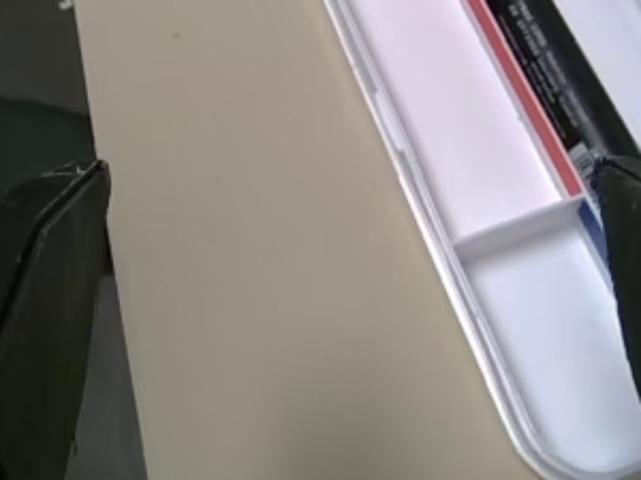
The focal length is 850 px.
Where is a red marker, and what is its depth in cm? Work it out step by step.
Location: (552, 62)
Opposite edges: (514, 52), (564, 23)
Size in pixels = √((564 − 514)² + (52 − 23)²) = 58 px
Physical size ≈ 1.5 cm
Depth = focal length × physical size / size in pixels = 850 × 1.5 / 58 = 22.0 cm
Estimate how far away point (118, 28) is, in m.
0.263
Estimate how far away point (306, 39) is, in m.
0.252
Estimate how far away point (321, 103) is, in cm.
24.2
